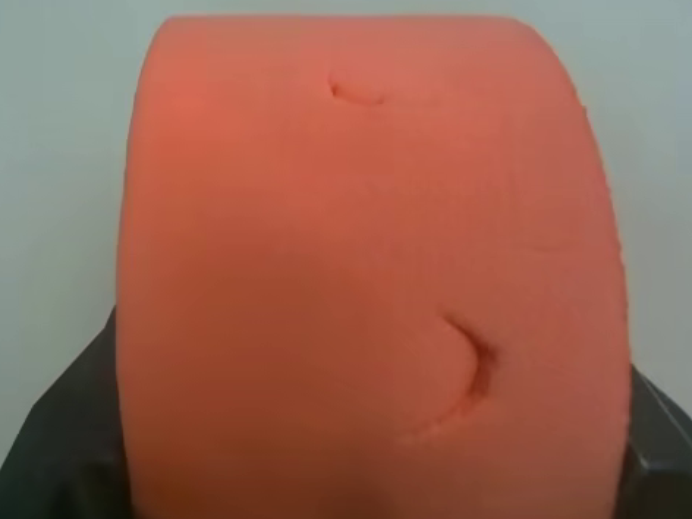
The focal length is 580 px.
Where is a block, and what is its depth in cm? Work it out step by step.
Position in the image: (376, 302)
Endpoints: (118, 306), (626, 306)
Size in pixels = 626 − 118 = 508 px
True size ≈ 5.3 cm
Depth = focal length × true size / size in pixels = 580 × 5.3 / 508 = 6.1 cm
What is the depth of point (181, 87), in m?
0.066
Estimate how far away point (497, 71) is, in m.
0.068
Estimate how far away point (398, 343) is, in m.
0.056
